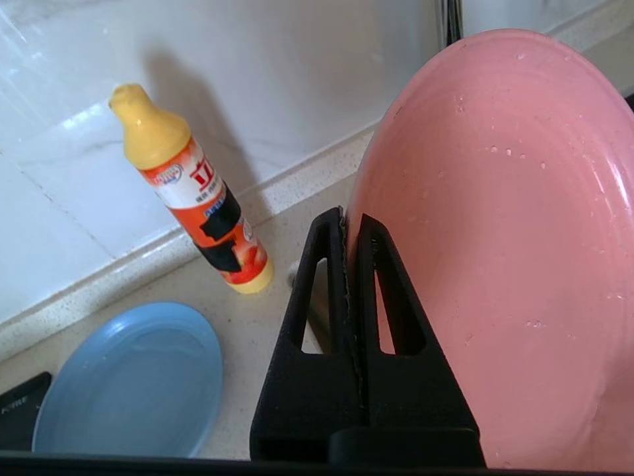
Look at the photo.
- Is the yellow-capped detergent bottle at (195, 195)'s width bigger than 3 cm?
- Yes.
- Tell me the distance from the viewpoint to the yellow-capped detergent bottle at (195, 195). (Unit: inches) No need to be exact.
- Roughly 16 in from the viewpoint.
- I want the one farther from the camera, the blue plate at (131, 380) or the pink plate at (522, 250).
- I'd go with the blue plate.
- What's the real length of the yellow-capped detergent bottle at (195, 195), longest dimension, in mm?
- 245 mm end to end.
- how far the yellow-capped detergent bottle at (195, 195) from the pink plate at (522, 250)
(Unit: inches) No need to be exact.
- It comes to 11 in.
